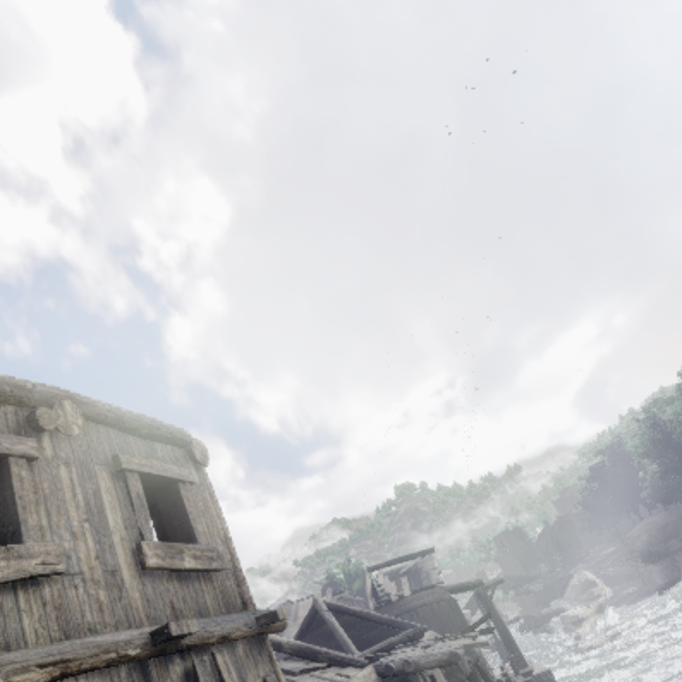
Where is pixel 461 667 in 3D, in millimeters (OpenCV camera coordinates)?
(3341, 9150, 14494)

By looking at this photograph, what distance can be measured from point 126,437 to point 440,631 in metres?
29.9

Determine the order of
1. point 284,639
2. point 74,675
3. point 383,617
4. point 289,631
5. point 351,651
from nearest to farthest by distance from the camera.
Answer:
point 74,675
point 284,639
point 351,651
point 383,617
point 289,631

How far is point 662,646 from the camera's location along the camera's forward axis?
1081 inches

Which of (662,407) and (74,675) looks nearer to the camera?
(74,675)

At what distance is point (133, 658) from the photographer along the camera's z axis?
4801 millimetres

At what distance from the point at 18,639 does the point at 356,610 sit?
22495 mm

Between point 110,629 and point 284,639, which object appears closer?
point 110,629

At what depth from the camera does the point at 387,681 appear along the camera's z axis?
15.0m

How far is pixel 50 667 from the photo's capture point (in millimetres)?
4069

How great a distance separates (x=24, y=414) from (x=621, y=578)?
6680 cm

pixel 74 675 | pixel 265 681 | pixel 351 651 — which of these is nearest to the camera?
pixel 74 675

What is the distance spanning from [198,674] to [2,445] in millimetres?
2952

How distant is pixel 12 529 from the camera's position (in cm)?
478

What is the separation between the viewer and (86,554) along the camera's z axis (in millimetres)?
5211

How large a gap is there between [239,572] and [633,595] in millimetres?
53774

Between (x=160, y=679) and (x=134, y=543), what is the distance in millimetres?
1428

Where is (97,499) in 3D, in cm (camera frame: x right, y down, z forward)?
(-263, 173, 578)

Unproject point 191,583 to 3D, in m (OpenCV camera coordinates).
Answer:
(-1.76, 2.88, 6.23)

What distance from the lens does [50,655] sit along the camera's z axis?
13.5 ft

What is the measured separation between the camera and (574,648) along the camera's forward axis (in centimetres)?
3708

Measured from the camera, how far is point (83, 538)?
5298mm

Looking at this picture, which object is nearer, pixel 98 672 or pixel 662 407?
pixel 98 672
